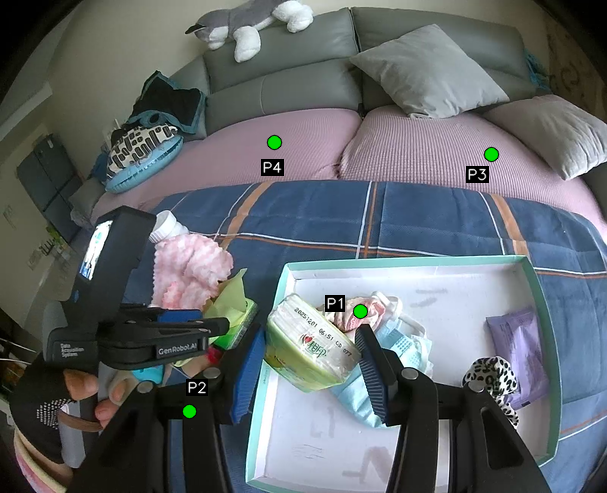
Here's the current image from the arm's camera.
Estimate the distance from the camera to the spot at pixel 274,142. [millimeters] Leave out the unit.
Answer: 581
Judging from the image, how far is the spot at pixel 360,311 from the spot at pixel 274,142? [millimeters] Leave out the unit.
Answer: 559
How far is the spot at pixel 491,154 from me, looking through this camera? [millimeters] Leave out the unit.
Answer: 348
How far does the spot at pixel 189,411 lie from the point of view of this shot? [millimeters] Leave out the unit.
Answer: 55
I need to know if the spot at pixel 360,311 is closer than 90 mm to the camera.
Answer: No.
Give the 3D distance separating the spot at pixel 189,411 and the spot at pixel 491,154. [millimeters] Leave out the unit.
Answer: 609
